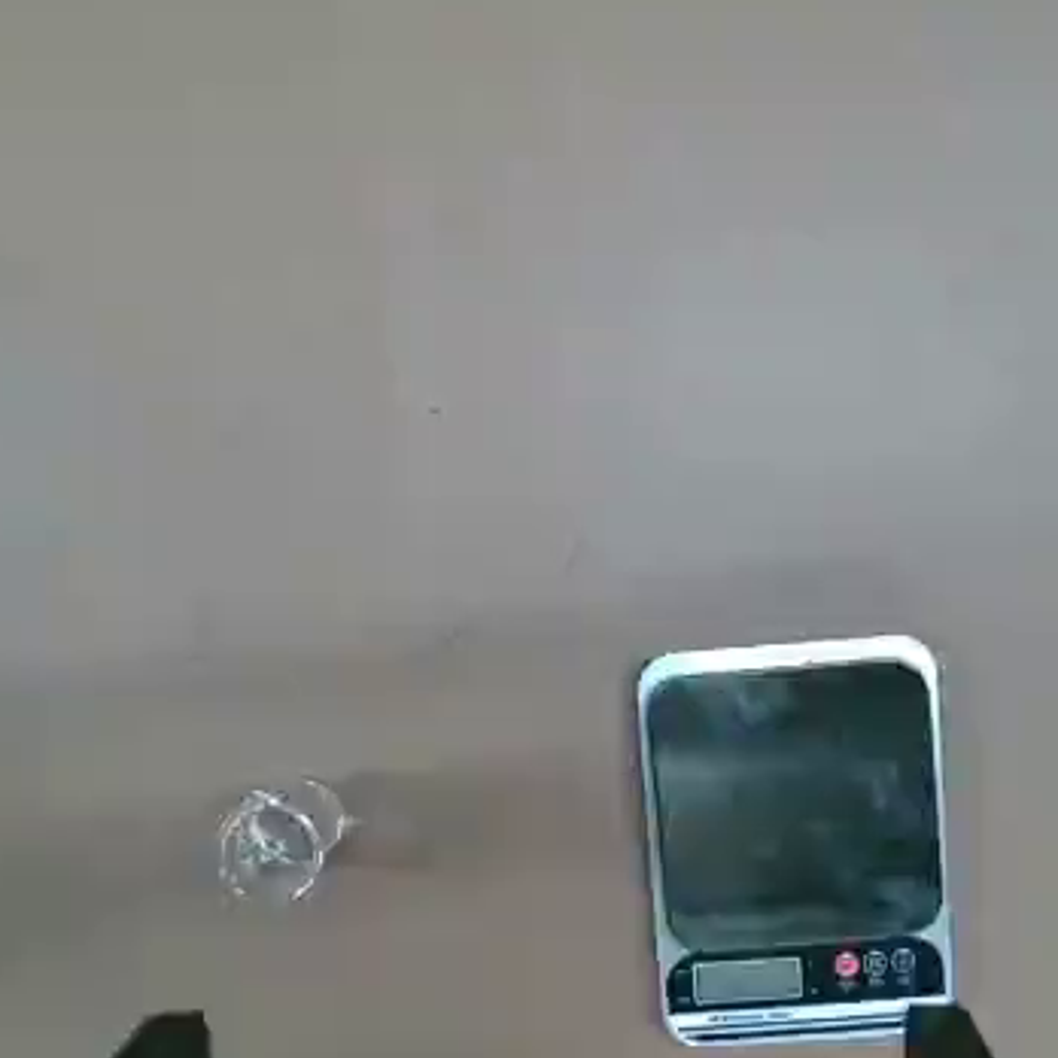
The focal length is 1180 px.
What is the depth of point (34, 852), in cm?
60.8
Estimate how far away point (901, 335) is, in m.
0.58
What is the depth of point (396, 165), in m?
0.57
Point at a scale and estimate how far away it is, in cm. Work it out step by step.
Position in the image: (795, 791)
Opposite edges: (785, 645), (808, 1037)
Span in pixels = sqrt((808 - 785)**2 + (1037 - 645)**2) = 393 px
Real span ~ 20.4 cm
Distance = focal length * real span / span in pixels = 1180 * 20.4 / 393 = 61.3 cm
